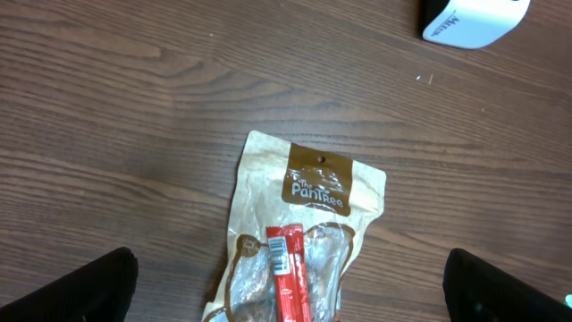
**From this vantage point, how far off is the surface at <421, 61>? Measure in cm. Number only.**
33.7

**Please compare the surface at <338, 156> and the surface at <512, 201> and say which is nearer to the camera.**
surface at <338, 156>

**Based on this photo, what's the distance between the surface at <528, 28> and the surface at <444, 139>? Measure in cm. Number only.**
20.0

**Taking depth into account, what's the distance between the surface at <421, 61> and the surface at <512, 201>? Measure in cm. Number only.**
20.8

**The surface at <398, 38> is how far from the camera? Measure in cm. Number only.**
33.1

